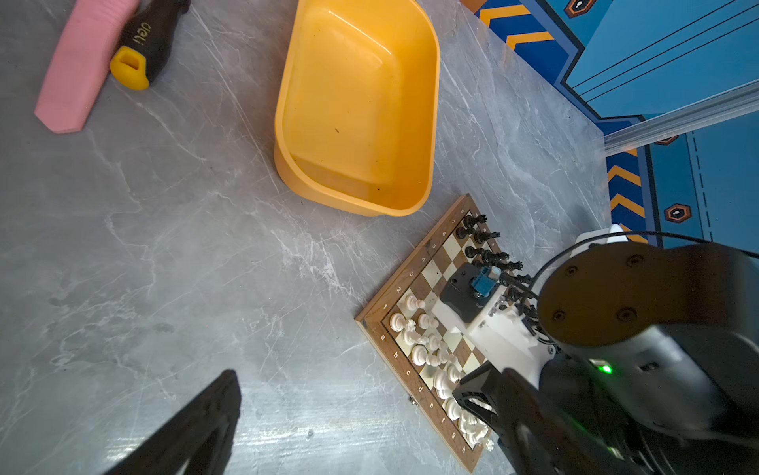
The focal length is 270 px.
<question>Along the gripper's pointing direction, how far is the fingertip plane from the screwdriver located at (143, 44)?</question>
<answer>17.9 centimetres</answer>
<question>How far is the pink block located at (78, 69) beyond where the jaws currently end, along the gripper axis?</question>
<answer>16.3 centimetres</answer>
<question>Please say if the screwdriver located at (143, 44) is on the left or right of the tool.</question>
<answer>left</answer>
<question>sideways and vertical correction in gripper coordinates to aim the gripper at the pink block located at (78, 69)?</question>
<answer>20.9 centimetres to the left, then 10.0 centimetres up</answer>
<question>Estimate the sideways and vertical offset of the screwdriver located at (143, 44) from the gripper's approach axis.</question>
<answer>16.8 centimetres to the left, then 11.6 centimetres up</answer>
